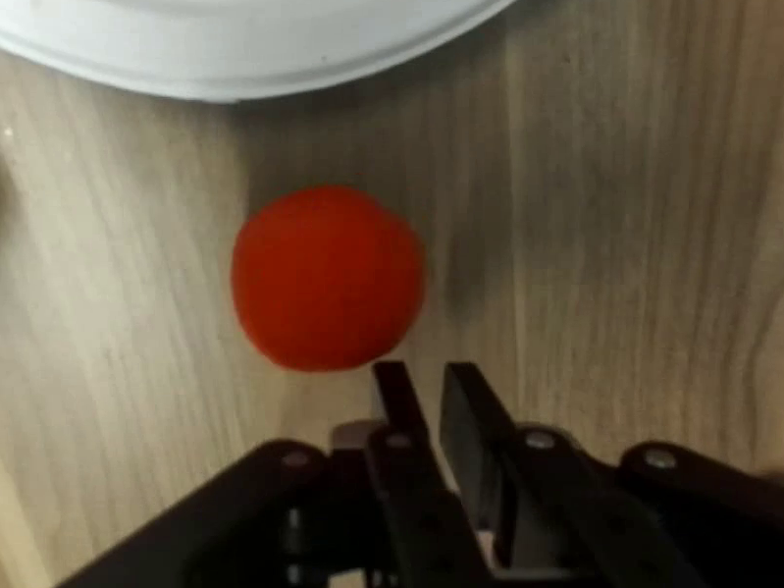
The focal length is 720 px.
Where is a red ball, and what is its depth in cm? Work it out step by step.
Pixel: (327, 278)
Opposite edges: (231, 278), (425, 278)
Apparent size = 425 − 231 = 194 px
Physical size ≈ 4.1 cm
Depth = focal length × physical size ÷ apparent size = 720 × 4.1 ÷ 194 = 15.2 cm
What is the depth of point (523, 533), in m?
0.117
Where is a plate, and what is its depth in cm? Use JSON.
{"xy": [217, 52], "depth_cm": 15.0}
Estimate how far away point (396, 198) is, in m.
0.187
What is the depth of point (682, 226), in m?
0.198
